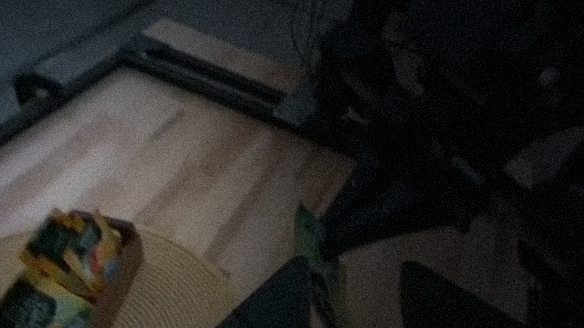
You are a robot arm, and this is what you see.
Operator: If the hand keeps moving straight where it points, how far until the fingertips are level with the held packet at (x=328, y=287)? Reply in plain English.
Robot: 9.2 cm from the fingertips.
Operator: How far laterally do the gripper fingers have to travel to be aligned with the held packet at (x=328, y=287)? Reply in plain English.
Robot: Around 0.6 cm left.
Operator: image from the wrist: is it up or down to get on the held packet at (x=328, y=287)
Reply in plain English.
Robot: Down, in its own frame.
